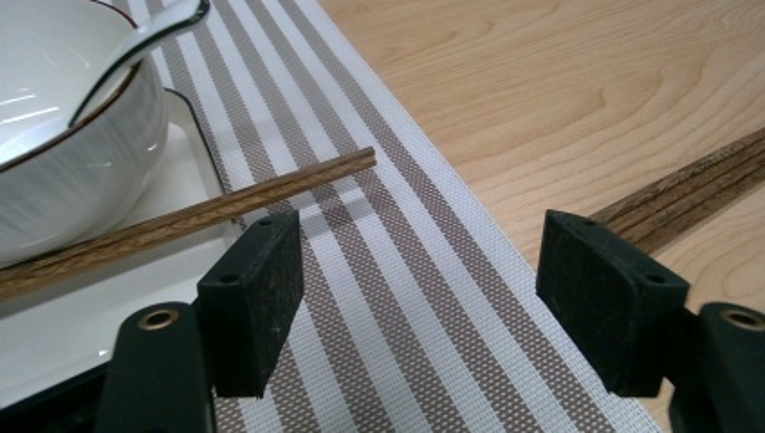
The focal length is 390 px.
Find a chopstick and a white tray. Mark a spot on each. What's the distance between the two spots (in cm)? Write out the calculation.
Chopstick: pixel (657, 211), depth ~ 18.4 cm
White tray: pixel (60, 322), depth ~ 14.9 cm
Offset across the image ~ 25.7 cm
Depth offset = 18.4 - 14.9 = 3.5 cm
Straight-line distance = sqrt(offset across the image**2 + depth offset**2) = sqrt(25.7**2 + 3.5**2) = 25.9 cm
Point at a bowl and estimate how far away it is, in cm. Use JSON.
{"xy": [78, 168], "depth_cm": 12.0}
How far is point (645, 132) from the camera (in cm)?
22.3
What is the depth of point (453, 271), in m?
0.169
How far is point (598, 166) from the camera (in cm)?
20.7
